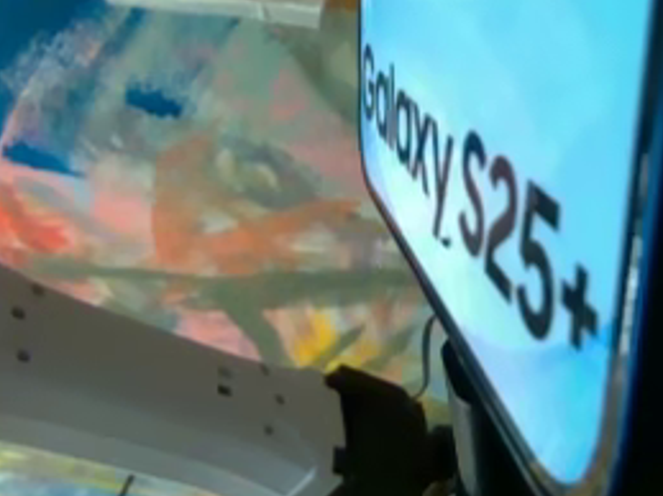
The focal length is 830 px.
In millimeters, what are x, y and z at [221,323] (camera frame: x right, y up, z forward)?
(-156, -112, 1288)

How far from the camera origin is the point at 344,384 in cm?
43.6

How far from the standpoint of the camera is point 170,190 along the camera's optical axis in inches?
42.93

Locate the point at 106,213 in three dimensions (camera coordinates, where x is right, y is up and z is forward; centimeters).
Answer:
(-27.7, 4.4, 111.7)

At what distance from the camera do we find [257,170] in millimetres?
1068

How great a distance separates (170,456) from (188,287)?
856mm

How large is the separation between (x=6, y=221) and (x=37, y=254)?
6.7 centimetres

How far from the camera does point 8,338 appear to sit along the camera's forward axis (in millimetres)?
349

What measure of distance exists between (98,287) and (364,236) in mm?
375

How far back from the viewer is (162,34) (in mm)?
925

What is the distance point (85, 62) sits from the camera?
0.952 meters

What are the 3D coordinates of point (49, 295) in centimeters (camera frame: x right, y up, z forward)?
(-11.5, -2.0, 37.3)

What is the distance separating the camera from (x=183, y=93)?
98.1 cm

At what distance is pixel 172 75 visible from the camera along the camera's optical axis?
96.3 centimetres

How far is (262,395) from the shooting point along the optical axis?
407 mm
